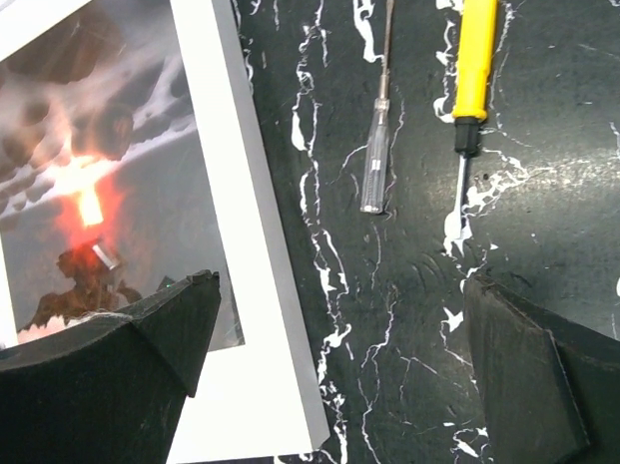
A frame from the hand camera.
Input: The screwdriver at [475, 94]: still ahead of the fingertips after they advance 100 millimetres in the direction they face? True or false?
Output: true
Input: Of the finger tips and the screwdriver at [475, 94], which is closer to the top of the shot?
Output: the screwdriver at [475, 94]
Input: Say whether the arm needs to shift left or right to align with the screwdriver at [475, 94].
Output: right
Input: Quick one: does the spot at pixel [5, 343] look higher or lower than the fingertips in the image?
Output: lower
